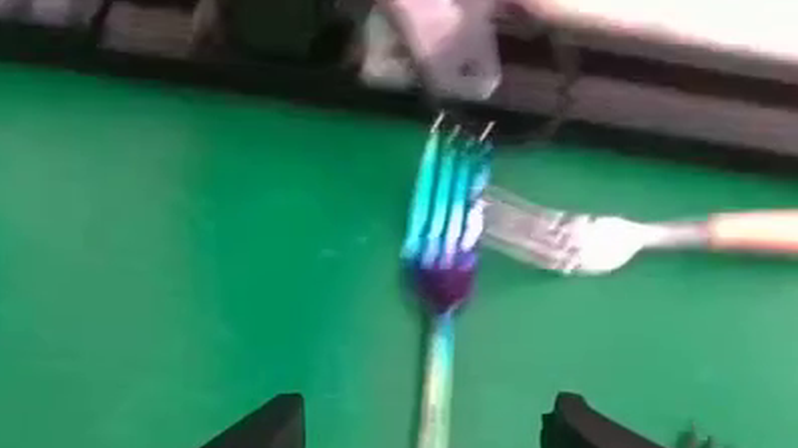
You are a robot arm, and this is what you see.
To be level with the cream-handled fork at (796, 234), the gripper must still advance 0.15 m.
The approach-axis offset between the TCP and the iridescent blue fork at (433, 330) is 0.09 m.
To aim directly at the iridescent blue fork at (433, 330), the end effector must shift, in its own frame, down.
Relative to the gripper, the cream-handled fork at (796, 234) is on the right.
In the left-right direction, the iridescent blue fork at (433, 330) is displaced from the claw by 0.01 m right.
